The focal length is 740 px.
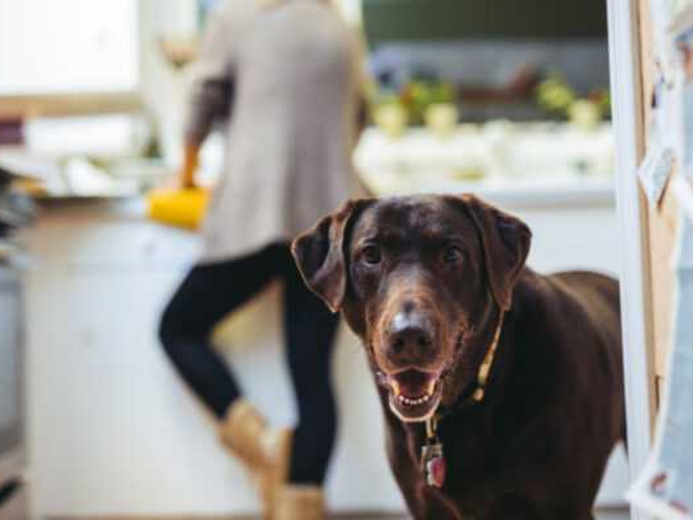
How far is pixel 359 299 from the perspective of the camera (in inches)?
39.0

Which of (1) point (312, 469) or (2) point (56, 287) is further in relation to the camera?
(2) point (56, 287)

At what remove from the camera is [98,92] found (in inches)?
93.2

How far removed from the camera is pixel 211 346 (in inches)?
82.8

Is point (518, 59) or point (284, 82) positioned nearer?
point (284, 82)

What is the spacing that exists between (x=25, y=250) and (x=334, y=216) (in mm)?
1288

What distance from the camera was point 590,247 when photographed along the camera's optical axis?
6.80 ft

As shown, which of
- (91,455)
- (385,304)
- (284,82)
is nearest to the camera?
(385,304)

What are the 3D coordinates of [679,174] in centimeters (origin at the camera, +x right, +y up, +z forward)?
(30, 8, 66)

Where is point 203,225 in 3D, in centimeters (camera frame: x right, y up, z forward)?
(-37, 9, 193)

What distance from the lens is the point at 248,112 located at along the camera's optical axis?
1.87 m

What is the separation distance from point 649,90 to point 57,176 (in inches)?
65.5

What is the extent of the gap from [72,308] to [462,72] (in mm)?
2038

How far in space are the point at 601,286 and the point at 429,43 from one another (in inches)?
90.6

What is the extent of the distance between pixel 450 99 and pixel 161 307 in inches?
69.1

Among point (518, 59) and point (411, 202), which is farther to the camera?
point (518, 59)

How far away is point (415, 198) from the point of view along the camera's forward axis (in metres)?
1.00

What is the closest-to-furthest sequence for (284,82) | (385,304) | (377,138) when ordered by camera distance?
1. (385,304)
2. (284,82)
3. (377,138)

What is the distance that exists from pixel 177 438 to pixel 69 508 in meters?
0.38

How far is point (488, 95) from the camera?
3.33 metres

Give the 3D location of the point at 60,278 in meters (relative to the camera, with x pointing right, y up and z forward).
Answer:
(-0.85, -0.06, 2.21)

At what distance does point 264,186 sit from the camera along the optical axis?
1830 millimetres

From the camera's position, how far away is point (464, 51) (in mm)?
3366
